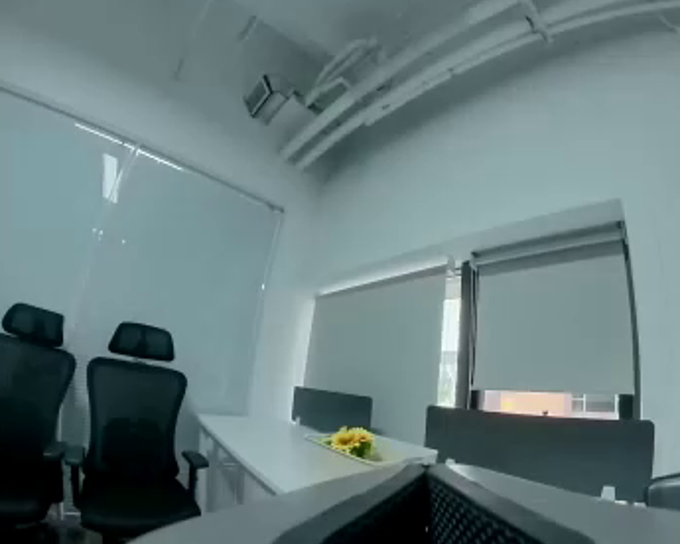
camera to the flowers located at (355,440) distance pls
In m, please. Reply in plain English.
The camera is 0.79 metres from the flowers located at (355,440).

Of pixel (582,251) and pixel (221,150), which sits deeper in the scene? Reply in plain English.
It's pixel (221,150).

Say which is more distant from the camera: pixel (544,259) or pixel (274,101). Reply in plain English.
The farther one is pixel (274,101).

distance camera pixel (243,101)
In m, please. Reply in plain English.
About 2.44 metres from the camera.

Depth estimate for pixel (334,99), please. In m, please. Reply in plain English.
Approximately 2.31 metres.

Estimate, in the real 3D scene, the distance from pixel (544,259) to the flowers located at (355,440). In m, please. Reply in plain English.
It's about 1.07 metres.

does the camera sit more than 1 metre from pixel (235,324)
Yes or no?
Yes

